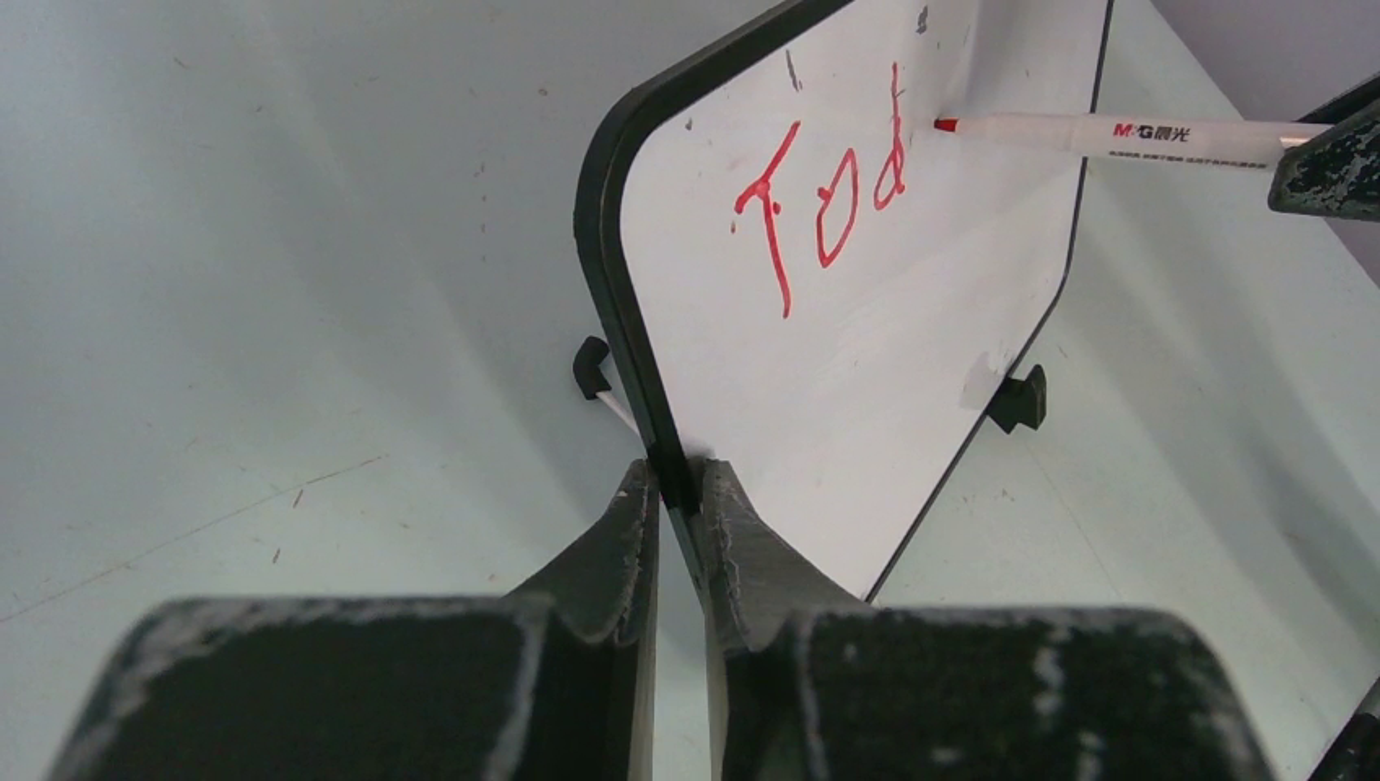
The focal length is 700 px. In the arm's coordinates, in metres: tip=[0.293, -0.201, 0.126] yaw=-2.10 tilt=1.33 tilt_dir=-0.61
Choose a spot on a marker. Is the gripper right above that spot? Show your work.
Marker: pixel (1229, 145)
Where the gripper would land: (579, 584)
Offset right in the picture ≈ 0.107 m
Offset up in the picture ≈ 0.070 m
Picture right, in the arm's axes = (cos(yaw), sin(yaw)) = (cos(-2.10), sin(-2.10)) = (-0.505, -0.863)
Picture up, in the arm's axes = (-sin(yaw), cos(yaw)) = (0.863, -0.505)
Move = offset right × picture right + offset up × picture up = 0.107 × (-0.505, -0.863) + 0.070 × (0.863, -0.505) = (0.006, -0.128) m
New position = tip + move = (0.293, -0.201) + (0.006, -0.128) = (0.299, -0.329) m
Distance to move = √(0.006² + (-0.128)²) = 0.128 m
Lined up (within 0.02 m)? 0.128 ≥ 0.02, so no
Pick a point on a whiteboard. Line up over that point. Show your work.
Whiteboard: pixel (825, 248)
Where the gripper would land: (579, 584)
Offset right in the picture ≈ 0.029 m
Offset up in the picture ≈ 0.056 m
Picture right, in the arm's axes = (cos(yaw), sin(yaw)) = (cos(-2.10), sin(-2.10)) = (-0.505, -0.863)
Picture up, in the arm's axes = (-sin(yaw), cos(yaw)) = (0.863, -0.505)
Move = offset right × picture right + offset up × picture up = 0.029 × (-0.505, -0.863) + 0.056 × (0.863, -0.505) = (0.034, -0.053) m
New position = tip + move = (0.293, -0.201) + (0.034, -0.053) = (0.327, -0.254) m
Distance to move = √(0.034² + (-0.053)²) = 0.063 m
Lined up to begin with (within 0.02 m)? 0.063 ≥ 0.02, so no
